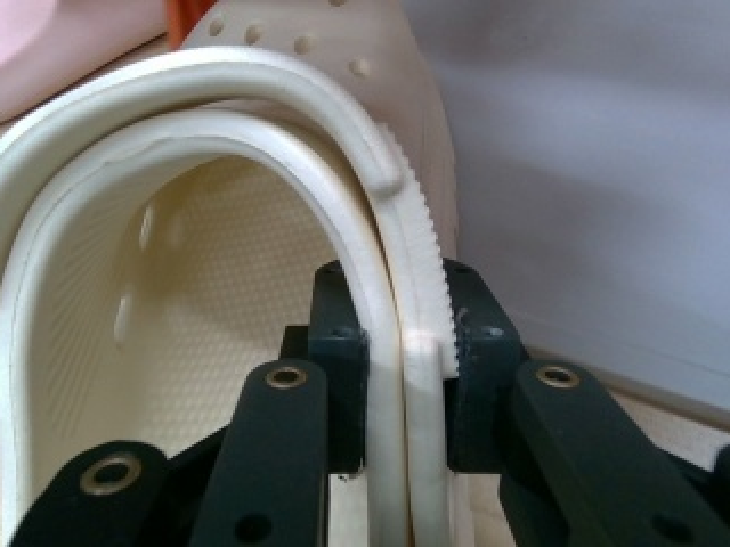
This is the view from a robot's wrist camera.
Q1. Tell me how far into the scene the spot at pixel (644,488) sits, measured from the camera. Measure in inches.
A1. 2.0in

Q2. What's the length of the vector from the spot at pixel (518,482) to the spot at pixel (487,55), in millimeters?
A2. 185mm

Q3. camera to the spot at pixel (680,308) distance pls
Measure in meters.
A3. 0.147m

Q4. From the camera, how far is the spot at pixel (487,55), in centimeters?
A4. 20.9cm

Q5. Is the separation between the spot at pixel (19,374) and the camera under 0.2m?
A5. yes

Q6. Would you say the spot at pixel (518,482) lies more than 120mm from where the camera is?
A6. no

